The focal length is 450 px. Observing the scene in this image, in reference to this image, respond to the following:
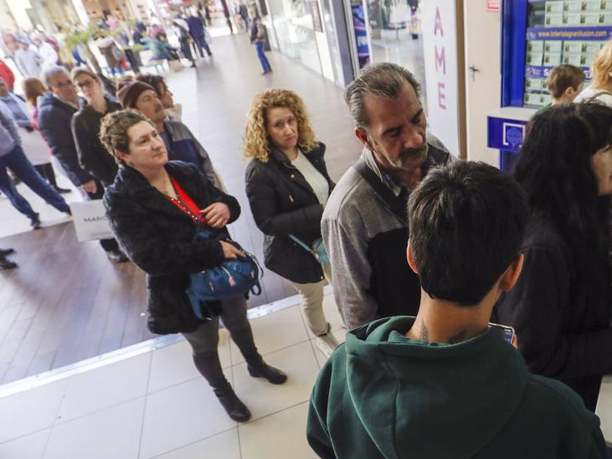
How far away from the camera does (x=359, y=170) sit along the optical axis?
156 centimetres

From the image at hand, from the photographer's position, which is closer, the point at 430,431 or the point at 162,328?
the point at 430,431

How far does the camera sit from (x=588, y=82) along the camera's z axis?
9.03 ft

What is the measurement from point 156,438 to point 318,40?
28.7ft

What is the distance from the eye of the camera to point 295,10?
11226 mm

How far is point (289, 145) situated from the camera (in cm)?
232

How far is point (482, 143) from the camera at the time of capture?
4050 millimetres

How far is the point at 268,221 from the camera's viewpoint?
2290 millimetres

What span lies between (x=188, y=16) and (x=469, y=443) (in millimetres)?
18053

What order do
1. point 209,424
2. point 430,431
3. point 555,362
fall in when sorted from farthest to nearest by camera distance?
point 209,424
point 555,362
point 430,431

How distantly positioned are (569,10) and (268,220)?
234 centimetres

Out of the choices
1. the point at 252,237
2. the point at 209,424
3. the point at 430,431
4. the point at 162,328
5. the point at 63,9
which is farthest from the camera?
the point at 63,9

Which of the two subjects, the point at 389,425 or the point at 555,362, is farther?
the point at 555,362

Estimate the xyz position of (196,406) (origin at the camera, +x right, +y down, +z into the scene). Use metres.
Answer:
(-0.64, 1.08, 2.80)

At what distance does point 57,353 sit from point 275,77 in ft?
30.1

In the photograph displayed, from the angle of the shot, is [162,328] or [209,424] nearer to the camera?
[162,328]

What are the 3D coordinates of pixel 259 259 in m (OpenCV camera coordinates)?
(-0.38, 0.28, 4.14)

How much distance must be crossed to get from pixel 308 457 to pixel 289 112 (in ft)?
5.75

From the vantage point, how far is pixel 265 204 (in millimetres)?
2261

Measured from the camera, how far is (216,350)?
2.45 m

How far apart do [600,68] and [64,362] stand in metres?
3.88

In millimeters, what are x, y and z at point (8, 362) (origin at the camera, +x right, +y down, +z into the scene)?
(-2148, 997, 3656)

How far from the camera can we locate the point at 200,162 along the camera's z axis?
343 cm
